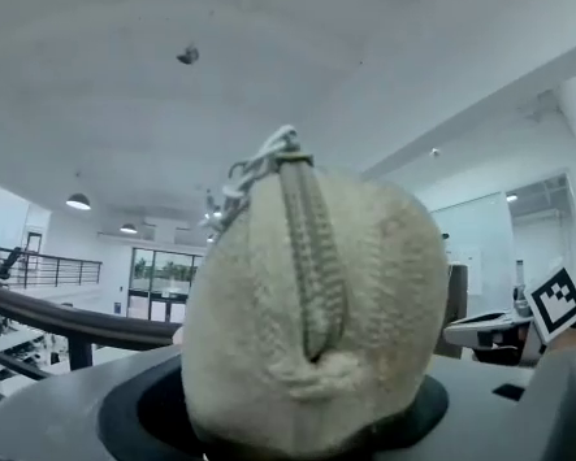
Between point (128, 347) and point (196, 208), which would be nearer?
point (128, 347)

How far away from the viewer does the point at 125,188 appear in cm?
434.2

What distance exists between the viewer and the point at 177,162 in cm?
370.6

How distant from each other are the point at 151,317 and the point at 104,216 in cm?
341.4

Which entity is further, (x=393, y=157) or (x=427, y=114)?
(x=393, y=157)

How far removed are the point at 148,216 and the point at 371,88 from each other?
19.286ft

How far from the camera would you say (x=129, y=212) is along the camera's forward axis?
4.799 metres

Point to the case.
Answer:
(373, 304)

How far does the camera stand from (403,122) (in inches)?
51.96

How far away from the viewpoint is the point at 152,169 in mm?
3799

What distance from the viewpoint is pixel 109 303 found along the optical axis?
4295 mm

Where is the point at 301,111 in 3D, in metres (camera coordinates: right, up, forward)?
(0.211, 1.791, 2.728)

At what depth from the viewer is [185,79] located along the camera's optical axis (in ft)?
6.756

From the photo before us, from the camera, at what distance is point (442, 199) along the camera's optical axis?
264.5cm

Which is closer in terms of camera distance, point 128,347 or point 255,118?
point 128,347

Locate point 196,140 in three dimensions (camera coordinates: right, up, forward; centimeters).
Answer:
(-161.2, 164.4, 319.2)

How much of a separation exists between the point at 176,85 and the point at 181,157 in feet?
5.529

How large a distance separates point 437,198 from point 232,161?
3.742m
